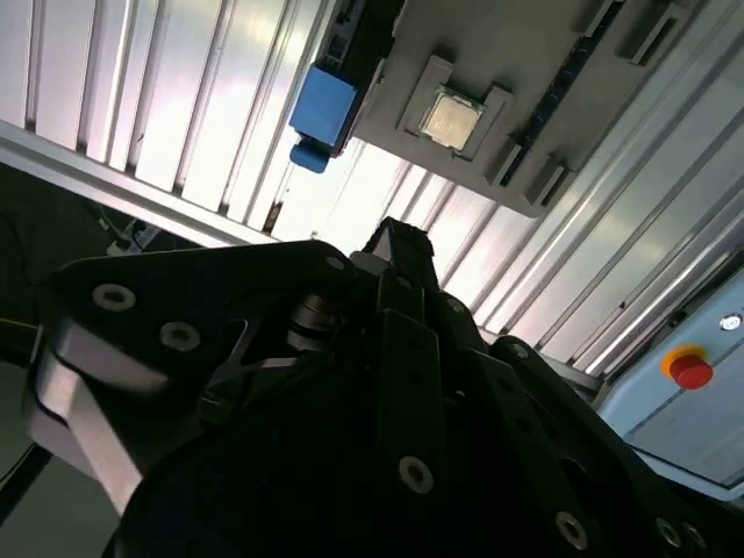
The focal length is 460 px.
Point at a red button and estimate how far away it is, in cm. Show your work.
Position in the image: (691, 371)
Opposite edges: (677, 358), (704, 385)
Apparent span = sqrt((704 - 677)^2 + (385 - 358)^2) = 38 px
Actual span: about 3.0 cm
Depth = focal length * actual span / apparent span = 460 * 3.0 / 38 = 36.3 cm
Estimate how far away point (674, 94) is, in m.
0.33
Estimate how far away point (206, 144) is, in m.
0.36
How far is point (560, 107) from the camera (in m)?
0.32
